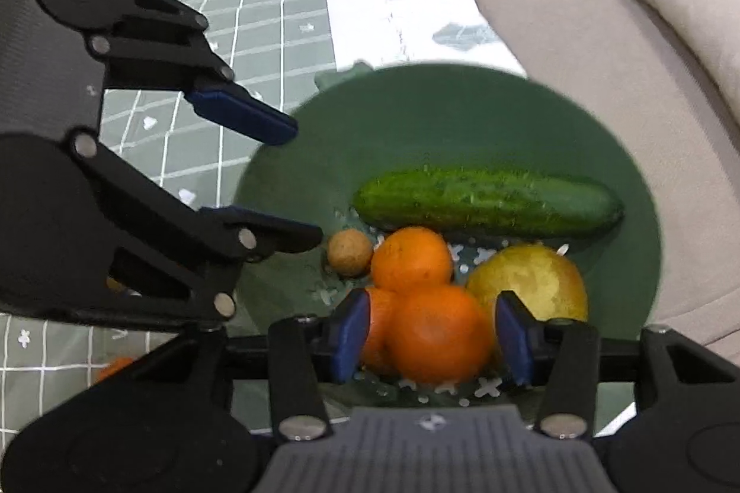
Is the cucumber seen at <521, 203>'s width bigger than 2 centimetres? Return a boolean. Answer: True
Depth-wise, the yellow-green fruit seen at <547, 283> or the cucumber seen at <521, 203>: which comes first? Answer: The closer one is the yellow-green fruit.
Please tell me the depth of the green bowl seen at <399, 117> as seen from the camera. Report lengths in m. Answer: Looks like 0.26 metres.
